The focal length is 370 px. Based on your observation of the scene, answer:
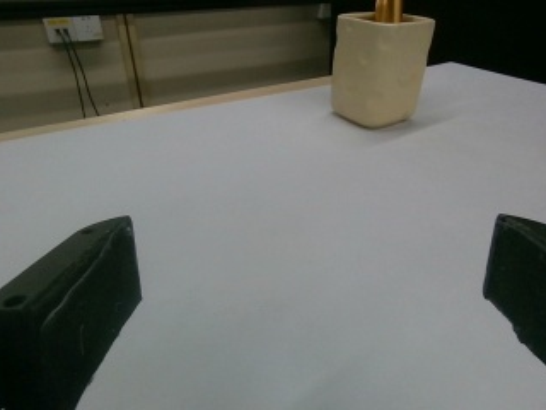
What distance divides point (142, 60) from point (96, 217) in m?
1.36

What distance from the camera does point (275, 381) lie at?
16.9 centimetres

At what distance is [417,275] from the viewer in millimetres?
225

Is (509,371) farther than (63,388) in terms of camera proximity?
Yes

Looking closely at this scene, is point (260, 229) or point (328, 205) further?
point (328, 205)

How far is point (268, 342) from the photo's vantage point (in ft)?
0.61

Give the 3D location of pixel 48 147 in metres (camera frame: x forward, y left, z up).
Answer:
(0.370, 0.224, 0.057)

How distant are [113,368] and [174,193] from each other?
0.501 feet

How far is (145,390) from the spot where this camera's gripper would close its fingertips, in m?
0.11

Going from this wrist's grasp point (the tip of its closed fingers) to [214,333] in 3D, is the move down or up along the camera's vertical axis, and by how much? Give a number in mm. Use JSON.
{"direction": "down", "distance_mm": 59}

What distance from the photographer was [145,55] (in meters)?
1.44

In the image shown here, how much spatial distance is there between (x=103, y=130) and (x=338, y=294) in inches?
12.76

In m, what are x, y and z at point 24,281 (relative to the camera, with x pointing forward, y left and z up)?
(0.062, 0.042, -0.013)

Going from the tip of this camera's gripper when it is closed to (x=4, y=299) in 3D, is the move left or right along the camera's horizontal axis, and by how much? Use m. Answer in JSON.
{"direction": "left", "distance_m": 0.052}

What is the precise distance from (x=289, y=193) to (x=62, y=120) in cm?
137.4

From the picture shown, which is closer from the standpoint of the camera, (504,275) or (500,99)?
(504,275)

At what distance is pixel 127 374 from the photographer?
171 millimetres

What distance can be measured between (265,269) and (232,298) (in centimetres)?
3.0

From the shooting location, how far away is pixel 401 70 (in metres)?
0.38

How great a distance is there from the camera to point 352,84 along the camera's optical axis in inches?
15.81

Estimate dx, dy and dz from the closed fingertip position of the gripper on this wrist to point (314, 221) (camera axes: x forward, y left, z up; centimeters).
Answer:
(15.7, -2.0, -0.4)

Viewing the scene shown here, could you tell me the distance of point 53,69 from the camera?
1.28 metres

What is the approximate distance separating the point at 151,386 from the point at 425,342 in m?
0.13

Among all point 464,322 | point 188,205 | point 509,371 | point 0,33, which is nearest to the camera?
point 509,371

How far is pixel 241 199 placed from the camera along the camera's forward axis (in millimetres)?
294

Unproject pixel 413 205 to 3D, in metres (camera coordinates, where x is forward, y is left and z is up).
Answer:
(0.288, -0.110, -0.001)

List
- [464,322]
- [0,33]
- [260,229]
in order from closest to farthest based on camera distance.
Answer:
[464,322], [260,229], [0,33]
